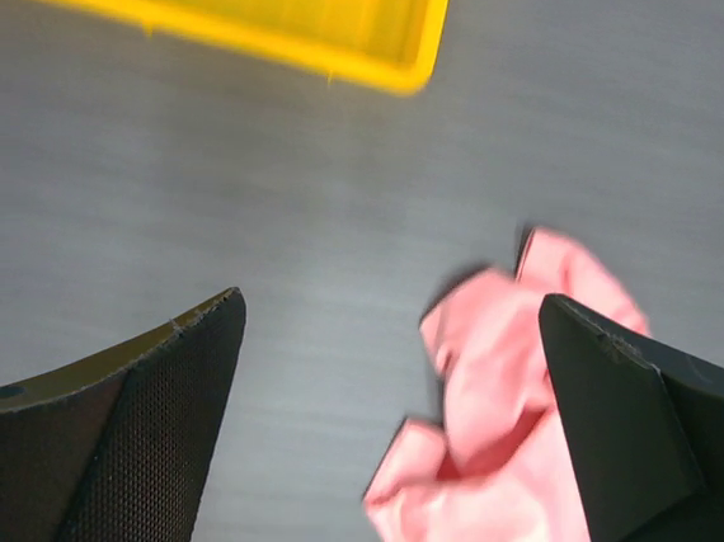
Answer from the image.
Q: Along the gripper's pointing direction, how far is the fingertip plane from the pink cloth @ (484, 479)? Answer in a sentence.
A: The along-axis distance from the fingertips to the pink cloth works out to 1.7 centimeters.
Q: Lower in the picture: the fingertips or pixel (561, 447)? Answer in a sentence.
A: In the picture, pixel (561, 447) appears lower than the fingertips.
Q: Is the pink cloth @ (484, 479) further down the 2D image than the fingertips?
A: Yes.
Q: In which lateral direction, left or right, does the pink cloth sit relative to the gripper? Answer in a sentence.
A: To reach the pink cloth, the hand has to go right.
